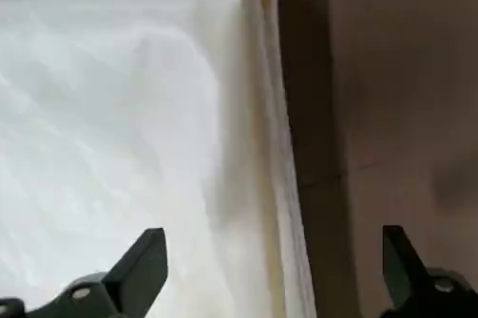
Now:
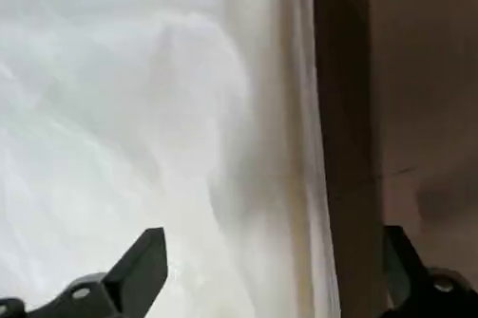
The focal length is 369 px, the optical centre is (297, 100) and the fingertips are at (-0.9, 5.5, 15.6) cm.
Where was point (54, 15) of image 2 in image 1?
[42, 25]
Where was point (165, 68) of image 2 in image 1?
[145, 74]
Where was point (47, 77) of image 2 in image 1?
[40, 83]
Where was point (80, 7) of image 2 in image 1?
[66, 17]
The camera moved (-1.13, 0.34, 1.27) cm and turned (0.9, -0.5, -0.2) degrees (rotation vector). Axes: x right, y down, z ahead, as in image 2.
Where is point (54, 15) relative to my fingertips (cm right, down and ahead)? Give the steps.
Same point in image 1: (42, 25)
Lens distortion: small
Corrected for the turn = (42, 25) rotated by (-0.9, 0.5, 0.2) degrees = (48, 31)
Shift in y = 31 - 15 = 16 px
Pixels from centre = 31 - 100 = -69 px
Depth = (focal length * move down - pixels from centre * move ahead) / shift = (369 * 0.34 - (-69) * 1.27) / 16 = (125.46 - (-87.63)) / 16 = 213.09 / 16 = 13.3 cm
Right of the camera = (x - centre x) * depth / focal length = (54 - 297) * 13.3 / 369 = -8.8 cm
Down from the camera = (y - centre y) * depth / focal length = (15 - 100) * 13.3 / 369 = -3.1 cm
From the fingertips = (right, down, depth) - fingertips = (-8.8, -3.1, 13.3) - (-0.9, 5.5, 15.6) = (-7.9, -8.6, -2.3) cm
Between the fingers? no
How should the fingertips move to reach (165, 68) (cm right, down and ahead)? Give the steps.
Same point in image 1: (145, 74)
Lens distortion: small
Corrected for the turn = (145, 74) rotated by (-0.9, 0.5, 0.2) degrees = (149, 79)
Shift in x = 149 - 165 = -16 px
Pixels from centre = 149 - 297 = -148 px
Depth = (focal length * move right - pixels from centre * move ahead) / shift = (369 * (-1.13) - (-148) * 1.27) / (-16) = (-416.97 - (-187.96)) / (-16) = -229.01 / (-16) = 14.3 cm
Right of the camera = (x - centre x) * depth / focal length = (165 - 297) * 14.3 / 369 = -5.1 cm
Down from the camera = (y - centre y) * depth / focal length = (68 - 100) * 14.3 / 369 = -1.2 cm
From the fingertips = (right, down, depth) - fingertips = (-5.1, -1.2, 14.3) - (-0.9, 5.5, 15.6) = (-4.2, -6.7, -1.3) cm
Between the fingers? no
